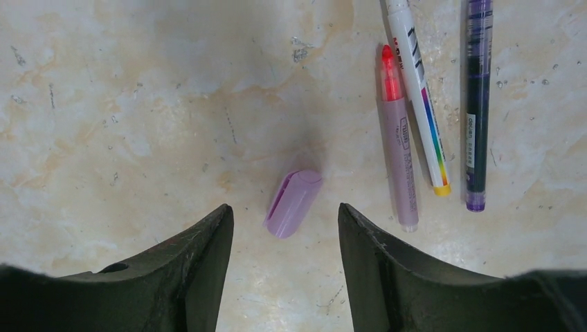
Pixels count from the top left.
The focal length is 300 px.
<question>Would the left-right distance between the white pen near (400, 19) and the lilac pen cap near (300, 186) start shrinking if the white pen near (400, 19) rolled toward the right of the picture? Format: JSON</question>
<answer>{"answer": "no"}</answer>
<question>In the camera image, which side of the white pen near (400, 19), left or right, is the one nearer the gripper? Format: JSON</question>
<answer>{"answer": "left"}</answer>
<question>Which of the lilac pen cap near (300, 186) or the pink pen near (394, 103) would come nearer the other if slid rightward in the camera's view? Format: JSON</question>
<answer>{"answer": "the lilac pen cap"}</answer>
